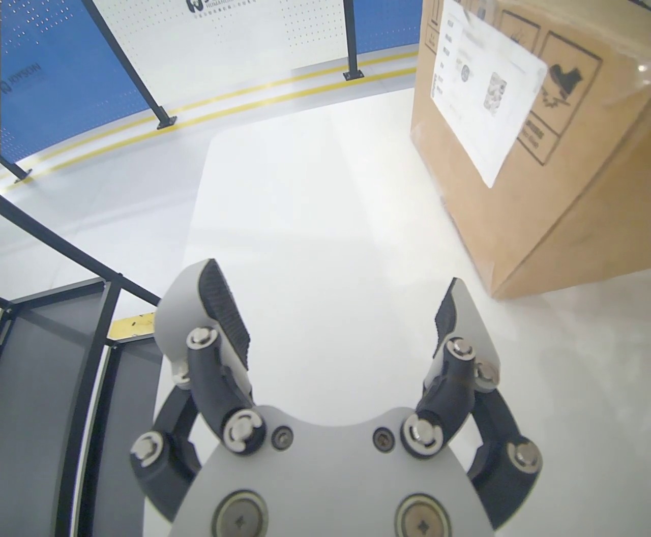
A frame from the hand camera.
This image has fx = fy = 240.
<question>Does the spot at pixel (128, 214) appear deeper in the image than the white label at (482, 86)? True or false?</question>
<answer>True</answer>
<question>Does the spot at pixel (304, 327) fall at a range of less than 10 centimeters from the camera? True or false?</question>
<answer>False</answer>
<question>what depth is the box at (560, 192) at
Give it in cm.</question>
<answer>Roughly 11.0 centimeters</answer>
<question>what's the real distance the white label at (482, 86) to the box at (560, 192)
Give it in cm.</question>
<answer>Roughly 9.4 centimeters</answer>
